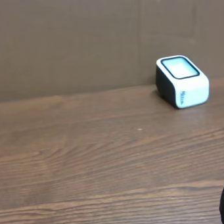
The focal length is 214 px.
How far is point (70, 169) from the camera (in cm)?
35.0
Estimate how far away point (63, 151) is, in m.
0.39
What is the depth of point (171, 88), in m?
0.48
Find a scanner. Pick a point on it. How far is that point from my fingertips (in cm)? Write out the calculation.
Where the fingertips would meet: at (102, 194), depth: about 9.5 cm
Scanner: at (182, 81), depth: about 47.2 cm
Forward = object depth - fingertip depth = 47.2 - 9.5 = 37.7 cm
Right of the fingertips: about 17.2 cm
Down from the fingertips: about -11.6 cm
Total distance = sqrt(forward^2 + right^2 + down^2) = sqrt(37.7^2 + 17.2^2 + (-11.6)^2) = 43.0 cm
